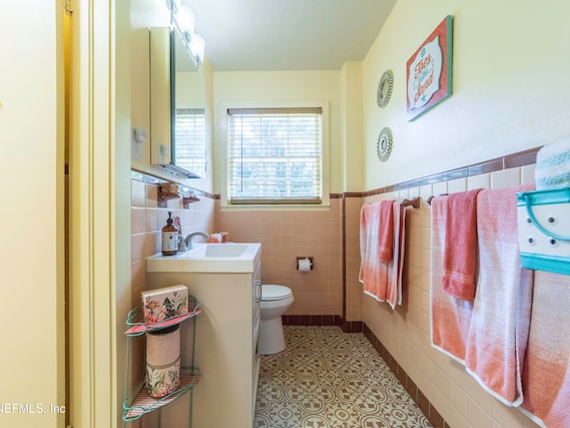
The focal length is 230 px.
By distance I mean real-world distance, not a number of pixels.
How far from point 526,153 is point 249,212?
181 cm

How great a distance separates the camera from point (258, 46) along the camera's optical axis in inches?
72.8

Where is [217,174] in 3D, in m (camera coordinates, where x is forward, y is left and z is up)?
(2.18, 0.65, 0.37)

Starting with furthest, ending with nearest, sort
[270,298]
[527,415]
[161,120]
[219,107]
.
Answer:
[219,107] > [270,298] > [161,120] > [527,415]

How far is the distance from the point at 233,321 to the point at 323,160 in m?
1.67

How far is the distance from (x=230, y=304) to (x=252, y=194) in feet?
4.51

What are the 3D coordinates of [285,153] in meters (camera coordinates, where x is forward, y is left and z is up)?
(2.23, 0.01, 0.58)

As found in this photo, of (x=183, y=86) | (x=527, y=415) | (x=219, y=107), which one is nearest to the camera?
(x=527, y=415)

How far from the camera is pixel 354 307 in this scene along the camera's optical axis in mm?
2078

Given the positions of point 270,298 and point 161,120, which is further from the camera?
point 270,298

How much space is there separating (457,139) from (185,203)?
56.9 inches

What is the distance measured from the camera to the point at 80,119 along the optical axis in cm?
78

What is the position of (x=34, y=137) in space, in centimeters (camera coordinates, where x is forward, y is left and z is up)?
(75, 85, 26)

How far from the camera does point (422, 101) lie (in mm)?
1264

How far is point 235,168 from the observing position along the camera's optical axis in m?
2.20

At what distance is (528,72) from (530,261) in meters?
0.61

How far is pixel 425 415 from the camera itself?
4.03ft

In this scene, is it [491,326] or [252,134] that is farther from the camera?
[252,134]

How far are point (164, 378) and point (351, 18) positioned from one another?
2.27 meters

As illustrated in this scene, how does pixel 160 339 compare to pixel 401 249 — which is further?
pixel 401 249

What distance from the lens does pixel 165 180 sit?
1.18m

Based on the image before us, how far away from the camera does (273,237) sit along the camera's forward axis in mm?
2187

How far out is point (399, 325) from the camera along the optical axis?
4.92 ft
